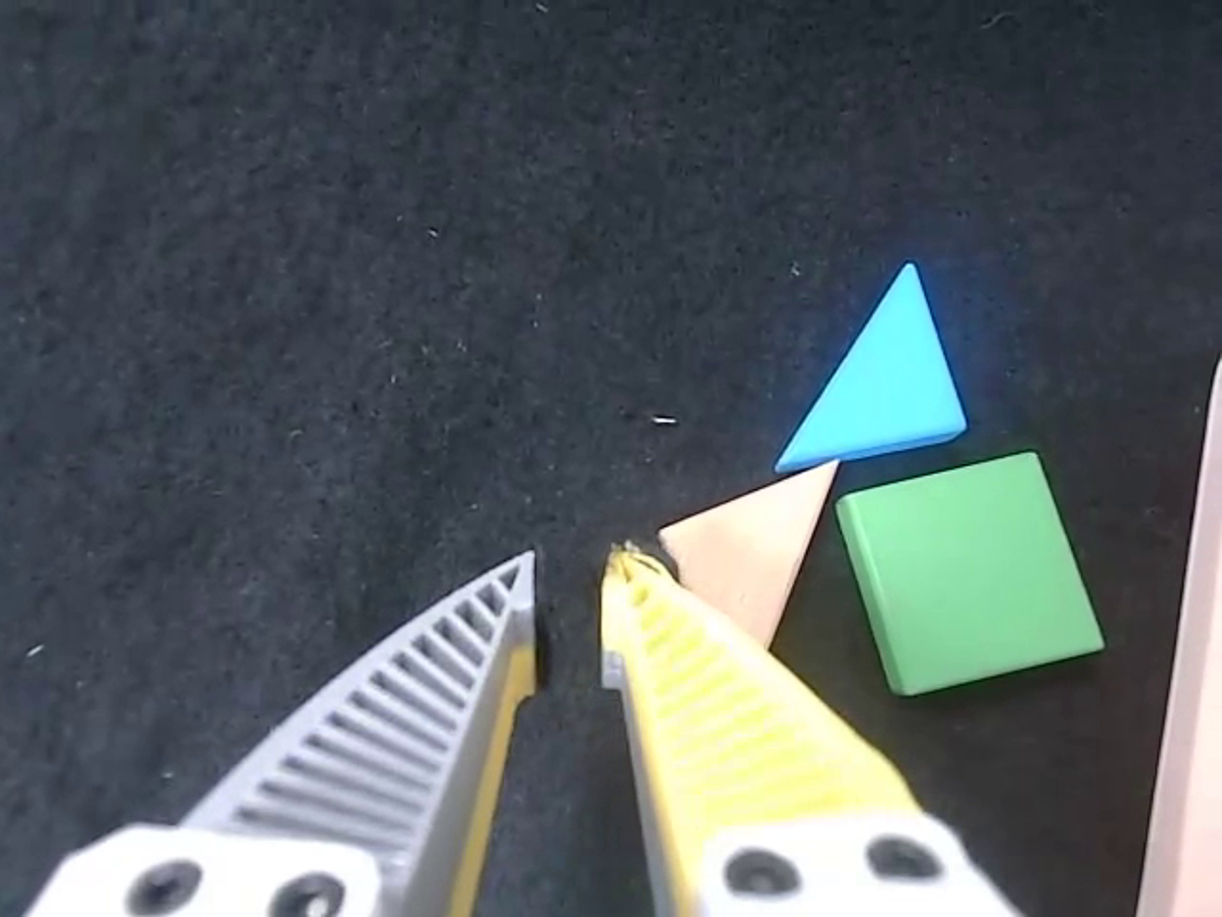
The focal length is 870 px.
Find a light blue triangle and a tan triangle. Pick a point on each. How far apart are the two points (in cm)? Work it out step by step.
Light blue triangle: at (877, 383), depth ≈ 15.3 cm
Tan triangle: at (745, 558), depth ≈ 14.7 cm
Offset in the image plane ≈ 3.9 cm
Depth offset = 15.3 - 14.7 = 0.6 cm
Straight-line distance = sqrt(offset in the image plane^2 + depth offset^2) = sqrt(3.9^2 + 0.6^2) = 3.9 cm
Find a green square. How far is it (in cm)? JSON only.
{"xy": [965, 570], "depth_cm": 14.4}
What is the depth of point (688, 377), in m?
0.162
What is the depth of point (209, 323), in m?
0.167
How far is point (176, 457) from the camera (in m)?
0.161
